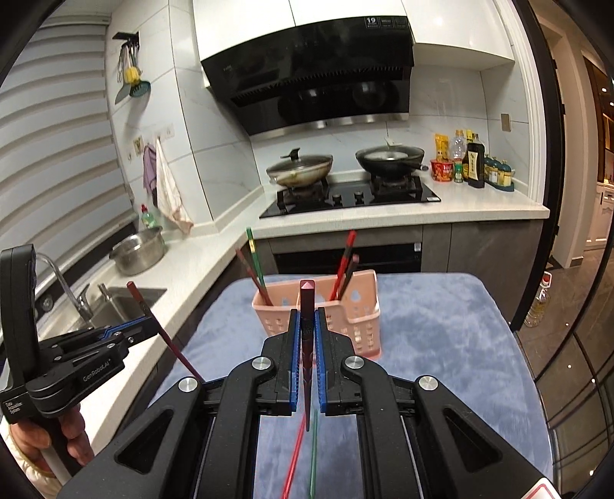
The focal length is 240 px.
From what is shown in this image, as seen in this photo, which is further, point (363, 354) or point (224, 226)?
point (224, 226)

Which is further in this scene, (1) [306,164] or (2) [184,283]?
(1) [306,164]

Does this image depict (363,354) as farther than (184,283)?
No

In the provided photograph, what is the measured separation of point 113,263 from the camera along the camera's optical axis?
0.813 metres

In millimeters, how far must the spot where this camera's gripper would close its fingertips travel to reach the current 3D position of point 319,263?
835

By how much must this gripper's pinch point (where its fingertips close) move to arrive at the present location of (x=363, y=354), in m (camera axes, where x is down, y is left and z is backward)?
(0.126, -0.092, -0.243)

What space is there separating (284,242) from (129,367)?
705mm

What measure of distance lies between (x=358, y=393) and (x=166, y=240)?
121.5 centimetres

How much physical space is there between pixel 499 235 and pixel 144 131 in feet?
5.165

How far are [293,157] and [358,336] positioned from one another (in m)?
0.899

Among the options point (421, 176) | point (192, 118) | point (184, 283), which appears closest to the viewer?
point (184, 283)

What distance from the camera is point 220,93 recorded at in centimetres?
85.9

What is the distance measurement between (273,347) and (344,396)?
0.036 metres

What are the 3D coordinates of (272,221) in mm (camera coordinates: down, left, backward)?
(-149, 147, -948)

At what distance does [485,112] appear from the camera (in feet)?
2.989

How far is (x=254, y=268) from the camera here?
988 mm

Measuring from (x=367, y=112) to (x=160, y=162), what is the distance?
1012mm

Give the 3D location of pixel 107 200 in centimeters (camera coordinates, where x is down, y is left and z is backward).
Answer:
(-27.2, 95.6, -80.5)

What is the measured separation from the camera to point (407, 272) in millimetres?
910

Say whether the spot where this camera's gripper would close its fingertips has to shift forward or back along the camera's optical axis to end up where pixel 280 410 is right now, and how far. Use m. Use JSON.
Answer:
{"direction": "back", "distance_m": 0.066}

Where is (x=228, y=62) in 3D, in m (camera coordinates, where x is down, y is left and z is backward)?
(-0.850, 0.348, -0.727)

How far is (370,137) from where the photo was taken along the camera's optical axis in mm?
1173

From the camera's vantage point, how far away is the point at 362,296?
15.01 inches

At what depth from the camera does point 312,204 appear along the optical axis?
1.040 metres

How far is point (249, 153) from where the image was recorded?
128.5 cm

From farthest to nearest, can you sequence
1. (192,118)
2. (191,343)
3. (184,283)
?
(192,118)
(184,283)
(191,343)

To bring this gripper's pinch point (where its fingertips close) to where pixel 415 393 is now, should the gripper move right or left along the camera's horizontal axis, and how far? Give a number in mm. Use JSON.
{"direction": "right", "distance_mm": 32}
